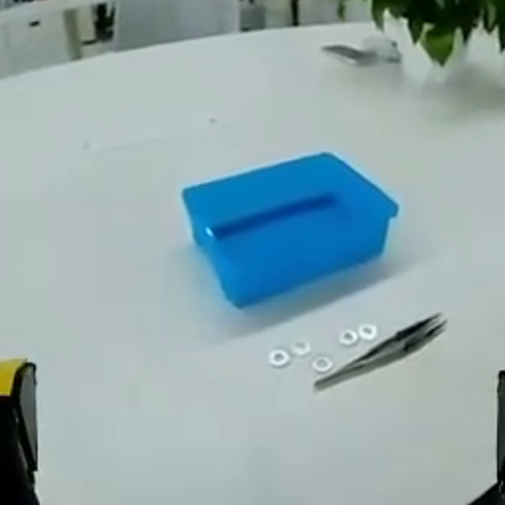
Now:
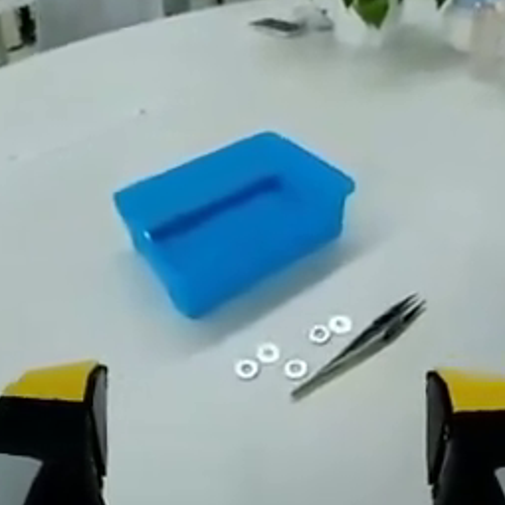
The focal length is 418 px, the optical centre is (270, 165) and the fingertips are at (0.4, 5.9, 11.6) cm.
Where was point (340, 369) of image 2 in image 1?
[362, 370]
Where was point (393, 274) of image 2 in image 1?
[424, 294]
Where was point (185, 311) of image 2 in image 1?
[233, 302]
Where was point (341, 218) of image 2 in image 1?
[384, 238]
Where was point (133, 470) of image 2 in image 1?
[164, 438]
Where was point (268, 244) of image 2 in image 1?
[315, 251]
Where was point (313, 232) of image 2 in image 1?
[357, 248]
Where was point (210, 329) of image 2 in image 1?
[253, 320]
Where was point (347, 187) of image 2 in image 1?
[392, 210]
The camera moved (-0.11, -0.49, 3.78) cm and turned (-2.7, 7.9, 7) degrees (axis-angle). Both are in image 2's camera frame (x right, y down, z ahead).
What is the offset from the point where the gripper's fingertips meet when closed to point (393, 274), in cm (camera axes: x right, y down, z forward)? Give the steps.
In image 1: (424, 294)
Lens distortion: too large to triangulate
Estimated depth ≈ 31.8 cm
Right of the camera ≈ 9.8 cm
Down from the camera ≈ 8.7 cm
From the fingertips = (right, down, depth) - fingertips = (9.8, 8.7, 31.8) - (0.4, 5.9, 11.6) = (9.4, 2.8, 20.2) cm
Would closing now pinch that exact spot? no
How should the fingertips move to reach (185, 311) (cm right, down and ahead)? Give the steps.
In image 1: (233, 302)
Lens distortion: too large to triangulate
Estimated depth ≈ 28.9 cm
Right of the camera ≈ -6.3 cm
Down from the camera ≈ 10.7 cm
From the fingertips = (right, down, depth) - fingertips = (-6.3, 10.7, 28.9) - (0.4, 5.9, 11.6) = (-6.7, 4.8, 17.3) cm
Would closing now pinch that exact spot? no
